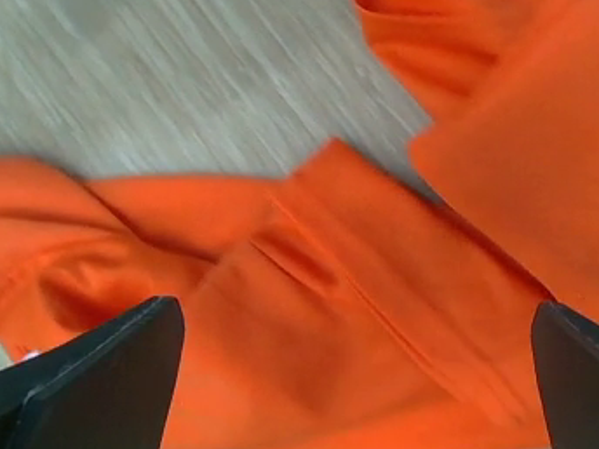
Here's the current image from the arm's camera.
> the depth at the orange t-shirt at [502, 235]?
Roughly 27.6 centimetres from the viewpoint.
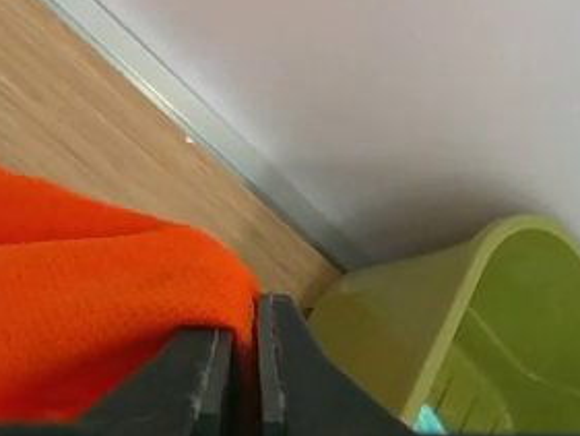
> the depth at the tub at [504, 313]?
Roughly 58.0 centimetres from the viewpoint.
